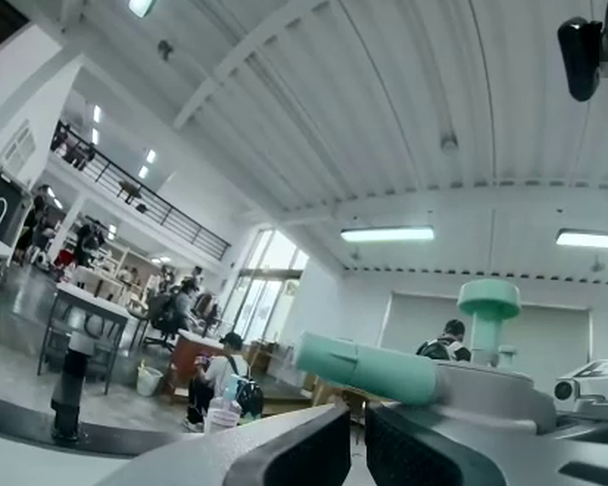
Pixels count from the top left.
pixel 174,408 distance from viewpoint ... 1.75 m
pixel 155,364 depth estimate ... 2.24 m
pixel 374,237 or pixel 443,298 farther away ... pixel 443,298
range to pixel 295,236 ... 3.62 m
d(pixel 409,145, pixel 218,152) ... 2.15 m
estimated depth of pixel 409,145 ... 1.77 m
distance camera to pixel 218,152 ... 2.72 m
